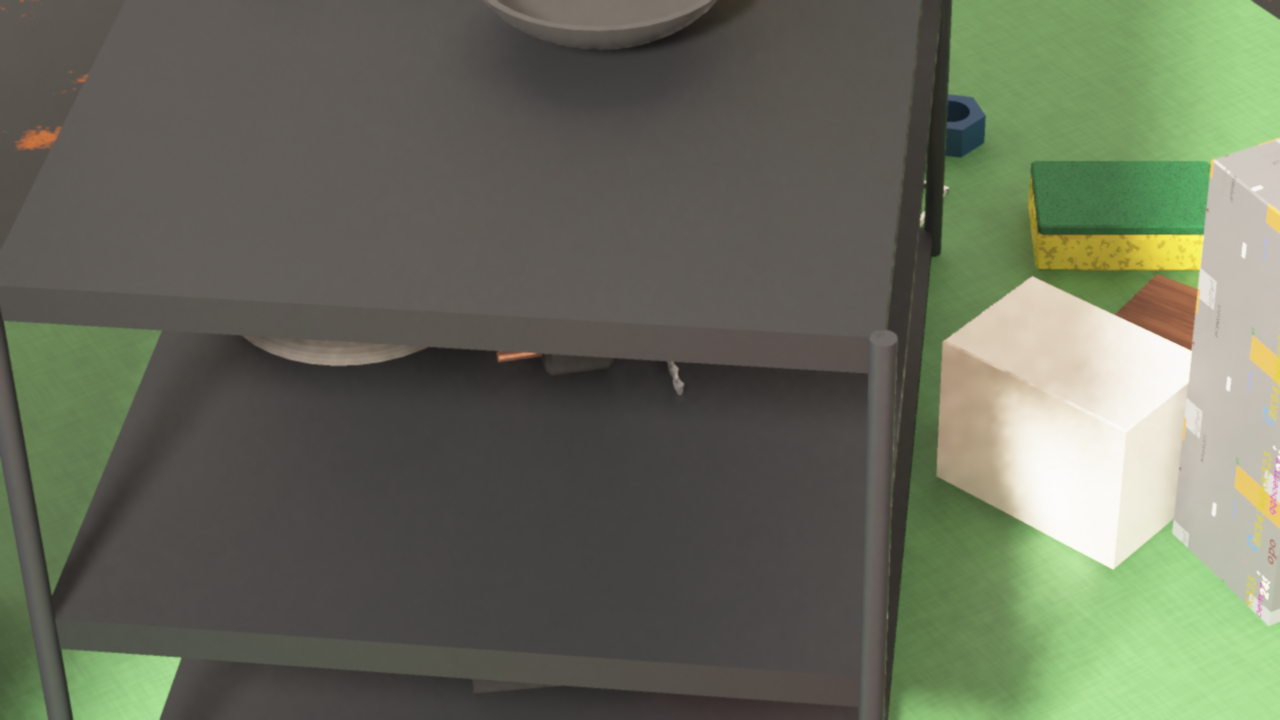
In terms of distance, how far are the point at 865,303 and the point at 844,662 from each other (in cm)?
14.5

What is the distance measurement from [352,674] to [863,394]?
25.1cm

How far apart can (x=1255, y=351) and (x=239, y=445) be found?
1.343ft

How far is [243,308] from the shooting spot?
1021 mm

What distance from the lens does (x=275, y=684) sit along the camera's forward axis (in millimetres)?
1298

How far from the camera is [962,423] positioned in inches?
54.67

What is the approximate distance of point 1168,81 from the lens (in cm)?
167.8

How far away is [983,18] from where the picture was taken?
1733 millimetres

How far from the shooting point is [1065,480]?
1360 millimetres

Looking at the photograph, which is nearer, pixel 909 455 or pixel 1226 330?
pixel 1226 330

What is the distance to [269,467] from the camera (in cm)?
118.1

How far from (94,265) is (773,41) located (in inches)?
10.31

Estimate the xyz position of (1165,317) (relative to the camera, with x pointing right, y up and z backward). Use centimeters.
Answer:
(23.8, 1.9, -143.5)

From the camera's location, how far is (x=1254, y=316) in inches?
50.09

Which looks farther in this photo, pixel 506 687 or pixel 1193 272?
pixel 1193 272

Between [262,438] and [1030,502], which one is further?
[1030,502]

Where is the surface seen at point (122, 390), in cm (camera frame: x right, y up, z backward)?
(-24.1, -1.4, -148.1)
